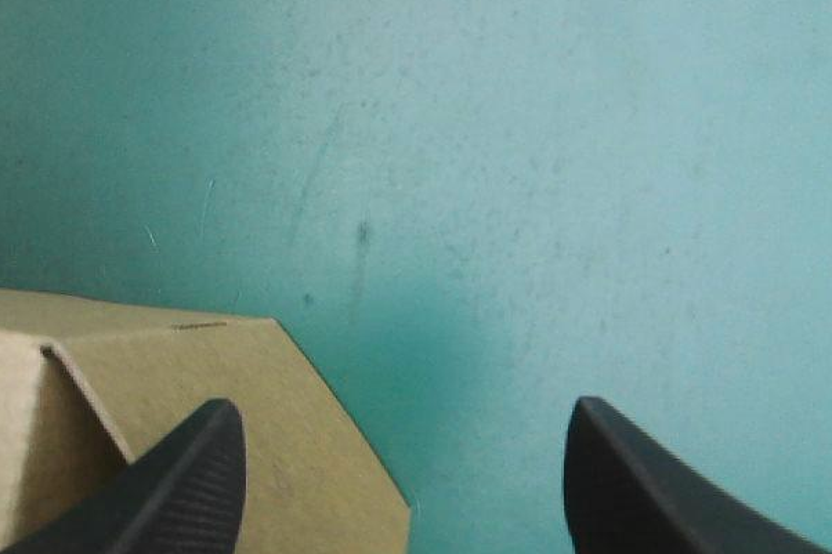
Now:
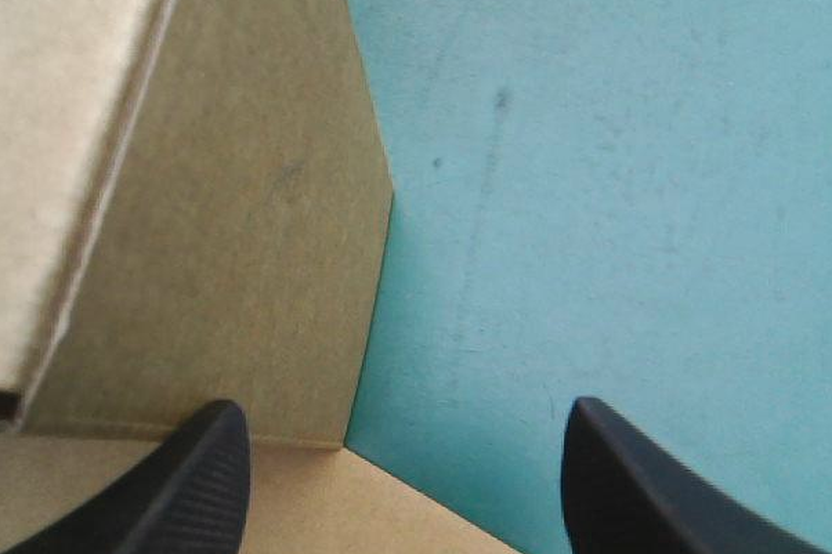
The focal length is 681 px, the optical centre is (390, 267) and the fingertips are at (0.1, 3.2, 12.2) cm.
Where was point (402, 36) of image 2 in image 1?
[267, 175]
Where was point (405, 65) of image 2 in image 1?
[273, 203]
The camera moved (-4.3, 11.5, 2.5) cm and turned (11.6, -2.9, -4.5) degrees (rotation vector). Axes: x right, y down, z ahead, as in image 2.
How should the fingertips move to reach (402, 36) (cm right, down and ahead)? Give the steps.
Match in image 1: (267, 175)
Lens distortion: small
Corrected for the turn = (267, 175) rotated by (-11.6, 2.9, 4.5) degrees = (305, 306)
Shift in y = 306 - 36 = 270 px
Pixels from centre = 306 - 267 = 39 px
Depth = (focal length × move down - pixels from centre × move ahead) / shift = (681 × 11.5 - 39 × 2.5) / 270 = (7831.5 - 97.5) / 270 = 7734 / 270 = 28.6 cm
Right of the camera = (x - centre x) × depth / focal length = (402 - 390) × 28.6 / 681 = 0.5 cm
Down from the camera = (y - centre y) × depth / focal length = (36 - 267) × 28.6 / 681 = -9.7 cm
Offset = (right, down, depth) - fingertips = (0.5, -9.7, 28.6) - (0.1, 3.2, 12.2) = (0.4, -12.9, 16.4) cm
Between the fingers? no
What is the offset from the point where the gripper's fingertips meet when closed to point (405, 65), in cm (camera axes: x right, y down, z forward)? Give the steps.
Match in image 1: (273, 203)
Lens distortion: small
Corrected for the turn = (273, 203) rotated by (-11.6, 2.9, 4.5) degrees = (308, 334)
Shift in y = 334 - 65 = 269 px
Pixels from centre = 334 - 267 = 67 px
Depth = (focal length × move down - pixels from centre × move ahead) / shift = (681 × 11.5 - 67 × 2.5) / 269 = (7831.5 - 167.5) / 269 = 7664 / 269 = 28.5 cm
Right of the camera = (x - centre x) × depth / focal length = (405 - 390) × 28.5 / 681 = 0.6 cm
Down from the camera = (y - centre y) × depth / focal length = (65 - 267) × 28.5 / 681 = -8.5 cm
Offset = (right, down, depth) - fingertips = (0.6, -8.5, 28.5) - (0.1, 3.2, 12.2) = (0.5, -11.7, 16.3) cm
Between the fingers? no
